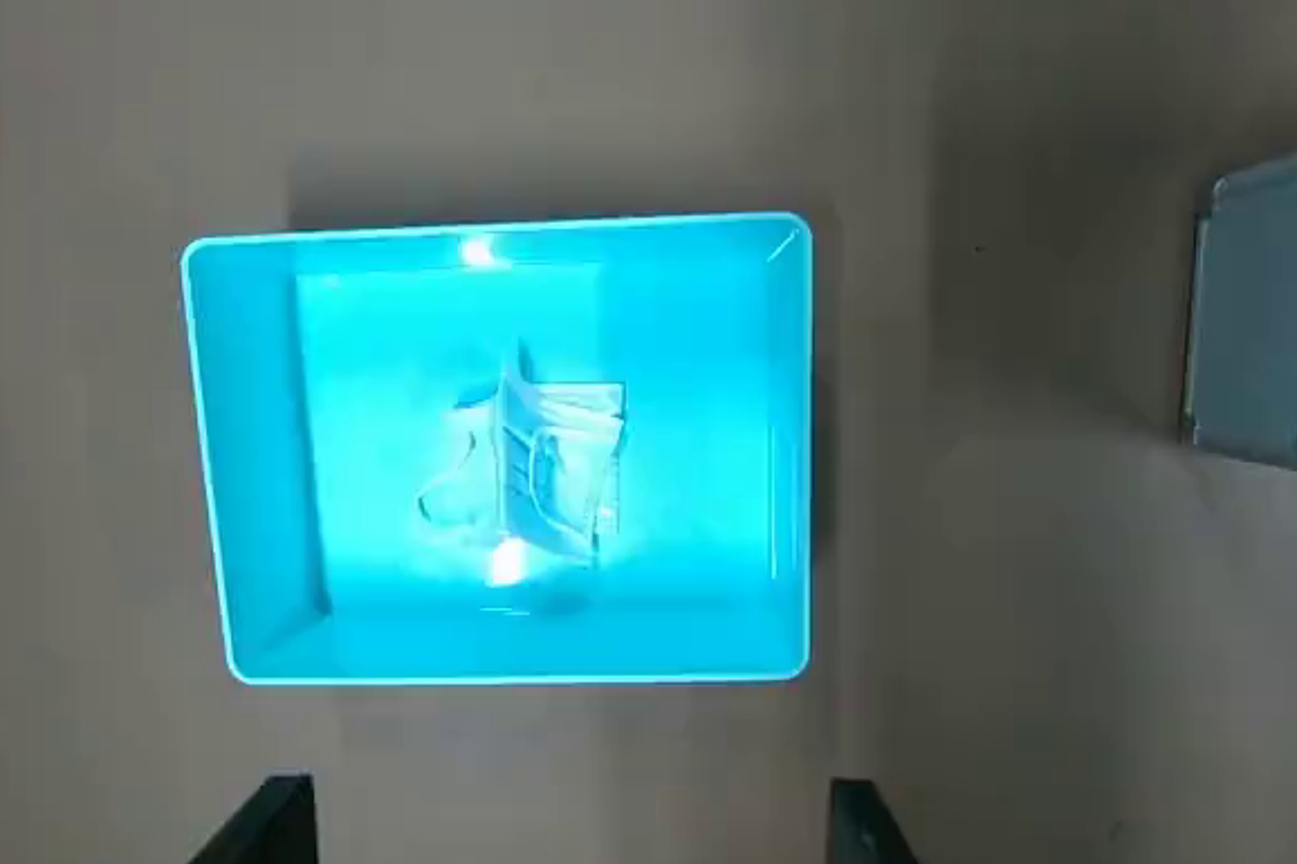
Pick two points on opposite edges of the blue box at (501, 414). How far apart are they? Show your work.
Real span ≈ 24.7 cm
Endpoints: (496, 225), (508, 680)
Span in the image = √((508 − 496)² + (680 − 225)²) = 455 px
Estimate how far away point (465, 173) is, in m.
0.523
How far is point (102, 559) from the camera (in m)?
0.579
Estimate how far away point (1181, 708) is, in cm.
56.2
